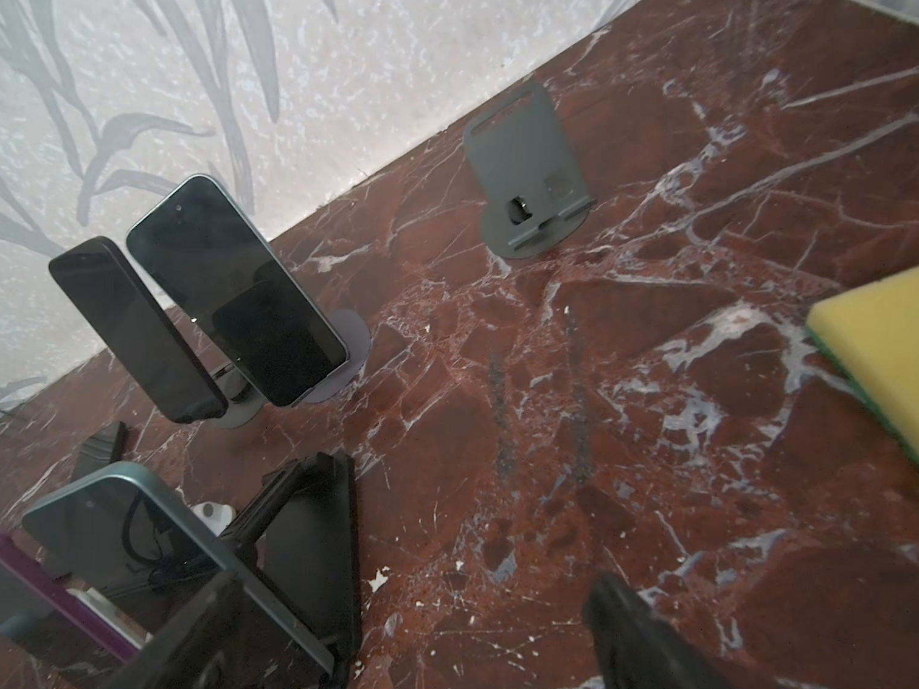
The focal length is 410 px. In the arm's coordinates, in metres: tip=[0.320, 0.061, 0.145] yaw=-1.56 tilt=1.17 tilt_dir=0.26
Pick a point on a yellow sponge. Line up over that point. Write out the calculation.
Yellow sponge: pixel (885, 335)
Spot straight below the gripper: (551, 633)
Gap right in the picture ~ 0.159 m
Gap up in the picture ~ 0.089 m
Picture right, in the arm's axes = (cos(yaw), sin(yaw)) = (cos(-1.56), sin(-1.56)) = (0.011, -1.000)
Picture up, in the arm's axes = (-sin(yaw), cos(yaw)) = (1.000, 0.011)
Move = gap right * picture right + gap up * picture up = 0.159 * (0.011, -1.000) + 0.089 * (1.000, 0.011) = (0.091, -0.158) m
New position = tip + move = (0.320, 0.061) + (0.091, -0.158) = (0.411, -0.097) m
Length of the move = sqrt(0.091**2 + (-0.158)**2) = 0.182 m
Lined up already (within 0.02 m)? 0.182 >= 0.02, so no
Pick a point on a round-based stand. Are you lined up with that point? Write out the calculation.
Round-based stand: pixel (245, 401)
Spot straight below the gripper: (551, 633)
Gap right in the picture ~ -0.244 m
Gap up in the picture ~ 0.181 m
Picture right, in the arm's axes = (cos(yaw), sin(yaw)) = (cos(-1.56), sin(-1.56)) = (0.011, -1.000)
Picture up, in the arm's axes = (-sin(yaw), cos(yaw)) = (1.000, 0.011)
Move = gap right * picture right + gap up * picture up = -0.244 * (0.011, -1.000) + 0.181 * (1.000, 0.011) = (0.178, 0.246) m
New position = tip + move = (0.320, 0.061) + (0.178, 0.246) = (0.498, 0.307) m
Length of the move = sqrt(0.178**2 + 0.246**2) = 0.304 m
Lined up (within 0.02 m)? 0.304 >= 0.02, so no
